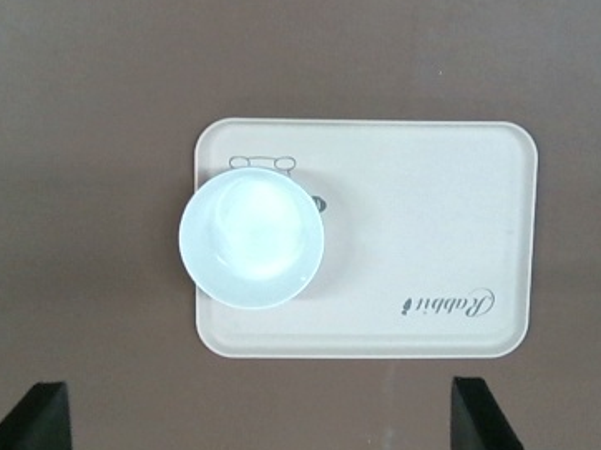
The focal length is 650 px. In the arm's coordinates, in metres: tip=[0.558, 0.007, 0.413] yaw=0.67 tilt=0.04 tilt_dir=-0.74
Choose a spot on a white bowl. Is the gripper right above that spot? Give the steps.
White bowl: pixel (253, 231)
Where the gripper would land: (289, 158)
Offset right in the picture ≈ -0.034 m
Offset up in the picture ≈ -0.062 m
Picture right, in the arm's axes = (cos(yaw), sin(yaw)) = (cos(0.67), sin(0.67)) = (0.784, 0.621)
Picture up, in the arm's axes = (-sin(yaw), cos(yaw)) = (-0.621, 0.784)
Move = offset right × picture right + offset up × picture up = -0.034 × (0.784, 0.621) + (-0.062) × (-0.621, 0.784) = (0.012, -0.070) m
New position = tip + move = (0.558, 0.007) + (0.012, -0.070) = (0.570, -0.063) m
Distance to move = √(0.012² + (-0.070)²) = 0.071 m
Lined up (within 0.02 m)? 0.071 ≥ 0.02, so no
